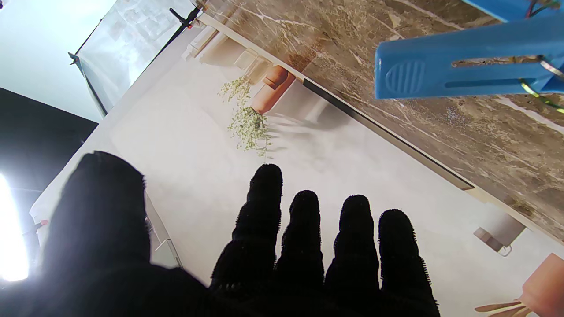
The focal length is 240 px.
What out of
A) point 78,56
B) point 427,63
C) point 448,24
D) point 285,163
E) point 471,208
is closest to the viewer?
point 427,63

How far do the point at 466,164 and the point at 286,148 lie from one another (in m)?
0.42

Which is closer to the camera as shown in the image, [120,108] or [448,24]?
[448,24]

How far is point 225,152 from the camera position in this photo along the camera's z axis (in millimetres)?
761

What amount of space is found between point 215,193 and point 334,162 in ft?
1.21

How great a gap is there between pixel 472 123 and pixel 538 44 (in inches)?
9.06

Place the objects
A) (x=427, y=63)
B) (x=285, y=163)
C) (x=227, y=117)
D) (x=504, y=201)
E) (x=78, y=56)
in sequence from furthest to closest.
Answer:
(x=78, y=56) > (x=227, y=117) > (x=285, y=163) > (x=504, y=201) > (x=427, y=63)

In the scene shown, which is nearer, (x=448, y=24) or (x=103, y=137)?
(x=448, y=24)

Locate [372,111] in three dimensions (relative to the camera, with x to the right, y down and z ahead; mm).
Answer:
(172, -101, 479)

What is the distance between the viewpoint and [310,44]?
411mm

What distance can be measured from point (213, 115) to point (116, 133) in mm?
505

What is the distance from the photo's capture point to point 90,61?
2.08 meters

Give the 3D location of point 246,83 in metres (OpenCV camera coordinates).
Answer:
(-0.128, -0.262, 0.804)

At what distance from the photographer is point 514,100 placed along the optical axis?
200mm

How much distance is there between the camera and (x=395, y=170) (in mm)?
554

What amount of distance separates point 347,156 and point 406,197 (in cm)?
16.1

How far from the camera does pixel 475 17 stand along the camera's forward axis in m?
0.16

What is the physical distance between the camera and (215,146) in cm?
78.4

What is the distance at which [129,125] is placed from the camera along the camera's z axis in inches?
39.37

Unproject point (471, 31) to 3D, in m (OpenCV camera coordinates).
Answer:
(0.070, -0.049, 0.089)

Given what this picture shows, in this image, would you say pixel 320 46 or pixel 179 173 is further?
pixel 179 173

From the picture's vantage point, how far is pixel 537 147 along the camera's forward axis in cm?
22.7

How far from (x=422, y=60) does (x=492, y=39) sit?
0.02m
